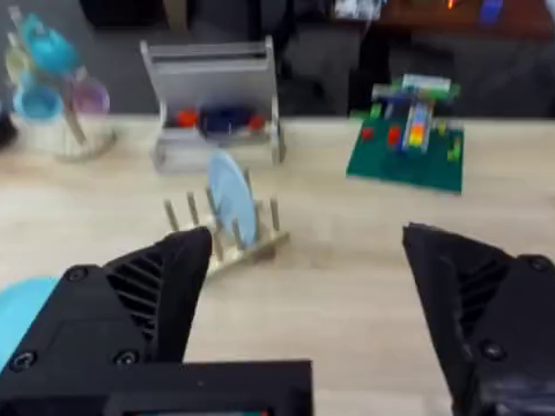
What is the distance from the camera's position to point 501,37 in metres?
1.185

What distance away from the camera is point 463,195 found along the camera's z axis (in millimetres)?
555

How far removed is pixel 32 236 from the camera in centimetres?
56.1

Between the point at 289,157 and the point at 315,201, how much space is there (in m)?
0.104

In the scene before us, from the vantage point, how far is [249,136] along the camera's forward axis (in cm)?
62.7

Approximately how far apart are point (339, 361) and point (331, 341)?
22 mm

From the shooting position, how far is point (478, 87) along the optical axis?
7.585ft

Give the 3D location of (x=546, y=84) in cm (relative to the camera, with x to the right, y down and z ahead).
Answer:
(152.0, -69.7, 228.7)

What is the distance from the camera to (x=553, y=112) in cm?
210.0

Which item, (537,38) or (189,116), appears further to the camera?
(537,38)

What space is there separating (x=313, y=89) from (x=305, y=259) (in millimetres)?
2083

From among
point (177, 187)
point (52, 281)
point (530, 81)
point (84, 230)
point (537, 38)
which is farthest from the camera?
point (530, 81)

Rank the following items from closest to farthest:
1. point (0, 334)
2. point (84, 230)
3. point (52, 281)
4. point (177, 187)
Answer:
point (0, 334) → point (52, 281) → point (84, 230) → point (177, 187)

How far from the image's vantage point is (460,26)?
1201 millimetres

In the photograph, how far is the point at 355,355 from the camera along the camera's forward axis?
1.358 ft

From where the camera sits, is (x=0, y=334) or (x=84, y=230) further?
(x=84, y=230)

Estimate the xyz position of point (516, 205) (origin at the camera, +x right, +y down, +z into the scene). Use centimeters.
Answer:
(31.3, -0.4, 53.6)

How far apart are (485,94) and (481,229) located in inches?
81.55

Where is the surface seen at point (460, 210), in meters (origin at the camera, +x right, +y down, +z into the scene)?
(0.239, 0.004, 0.537)

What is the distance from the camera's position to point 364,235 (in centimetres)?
52.1

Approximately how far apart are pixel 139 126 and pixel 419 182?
0.465 meters

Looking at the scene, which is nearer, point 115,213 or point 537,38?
point 115,213

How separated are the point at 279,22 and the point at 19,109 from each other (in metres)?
1.645
